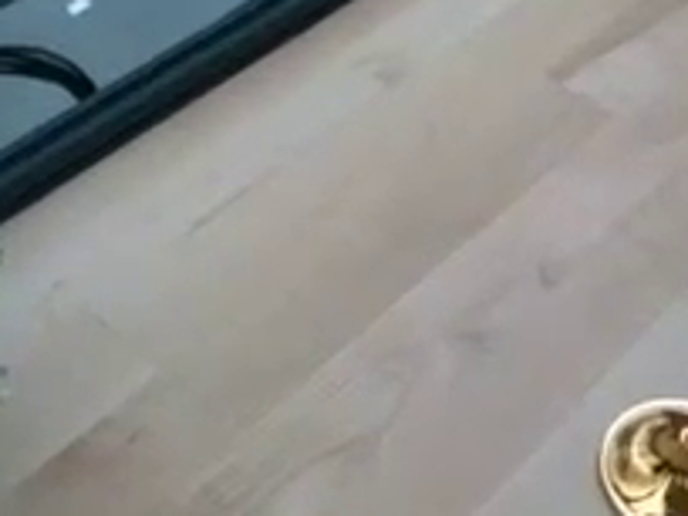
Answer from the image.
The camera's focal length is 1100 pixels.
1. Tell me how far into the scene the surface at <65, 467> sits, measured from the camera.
0.452 metres
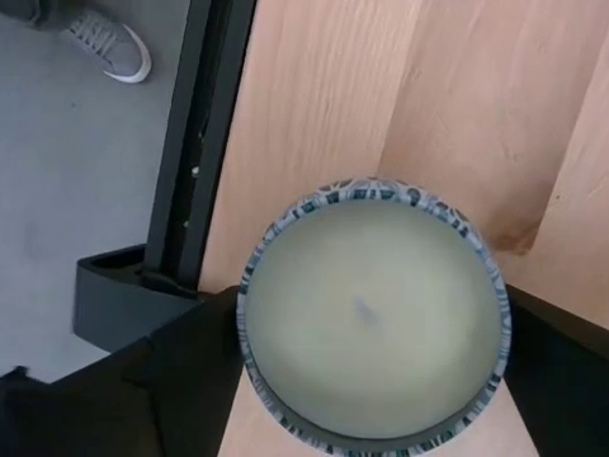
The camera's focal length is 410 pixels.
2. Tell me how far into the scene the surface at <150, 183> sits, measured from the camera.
1.061 metres
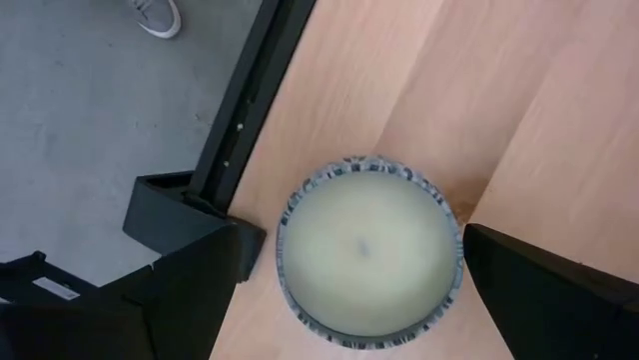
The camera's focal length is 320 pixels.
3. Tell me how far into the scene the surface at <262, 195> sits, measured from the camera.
0.137 metres
